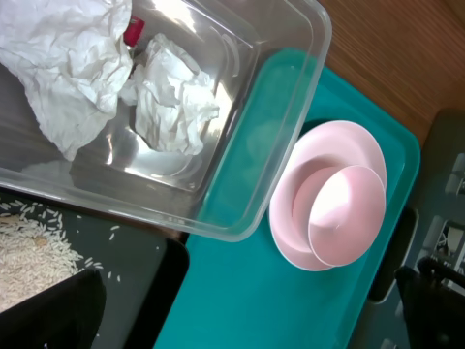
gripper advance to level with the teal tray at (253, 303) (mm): 201
